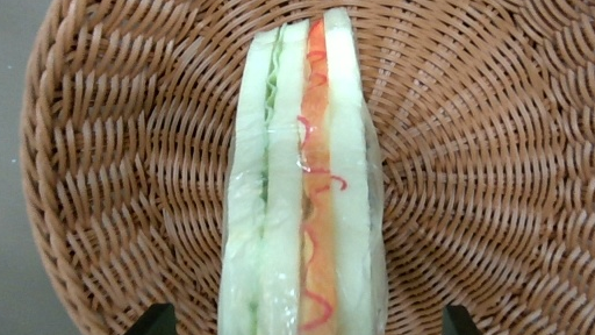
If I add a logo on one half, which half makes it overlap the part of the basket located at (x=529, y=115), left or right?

right

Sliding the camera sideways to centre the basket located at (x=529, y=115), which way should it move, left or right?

right

